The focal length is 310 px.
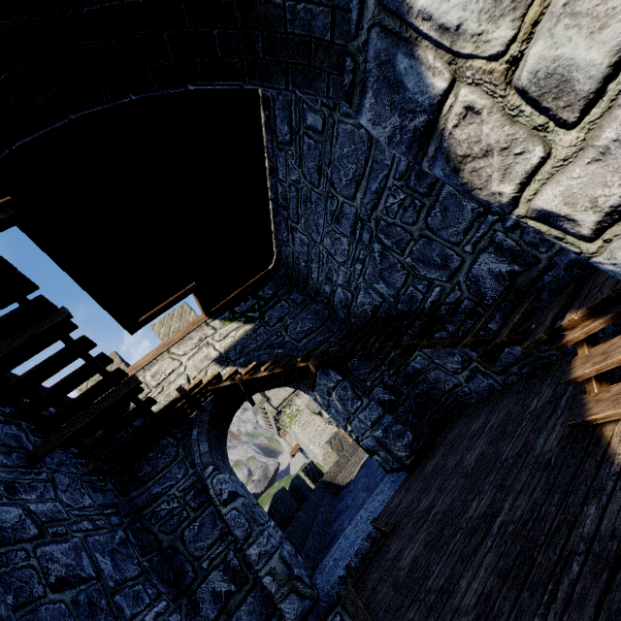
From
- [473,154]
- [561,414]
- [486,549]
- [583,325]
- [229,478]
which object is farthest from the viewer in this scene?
[229,478]

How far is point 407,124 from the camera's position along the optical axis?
205 cm

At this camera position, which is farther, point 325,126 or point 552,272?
point 325,126

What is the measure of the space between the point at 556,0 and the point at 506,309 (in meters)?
3.71

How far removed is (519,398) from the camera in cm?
434

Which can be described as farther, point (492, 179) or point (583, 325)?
point (583, 325)

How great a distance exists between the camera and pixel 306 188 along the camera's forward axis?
19.2 feet

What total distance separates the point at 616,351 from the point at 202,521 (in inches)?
264

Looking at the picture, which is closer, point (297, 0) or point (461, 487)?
point (297, 0)

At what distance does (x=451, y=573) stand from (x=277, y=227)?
6804 mm

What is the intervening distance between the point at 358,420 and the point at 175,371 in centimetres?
442

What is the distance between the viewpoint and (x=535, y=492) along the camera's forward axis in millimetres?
2572

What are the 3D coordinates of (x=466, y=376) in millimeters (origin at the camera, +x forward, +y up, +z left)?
(5895, -1262, -2956)

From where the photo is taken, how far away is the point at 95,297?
17.1 ft

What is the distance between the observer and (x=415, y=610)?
110 inches

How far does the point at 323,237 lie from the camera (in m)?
6.43

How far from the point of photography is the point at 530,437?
3.30 metres

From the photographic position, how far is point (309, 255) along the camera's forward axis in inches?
288

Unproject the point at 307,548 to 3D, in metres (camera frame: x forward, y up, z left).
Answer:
(7.67, -5.89, 0.08)

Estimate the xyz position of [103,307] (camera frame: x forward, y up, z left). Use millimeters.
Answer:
(5438, 59, 3628)

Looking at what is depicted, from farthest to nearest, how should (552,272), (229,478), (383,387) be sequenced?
(383,387)
(229,478)
(552,272)

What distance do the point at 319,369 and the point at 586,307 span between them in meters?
5.30

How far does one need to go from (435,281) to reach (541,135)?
3.50 metres
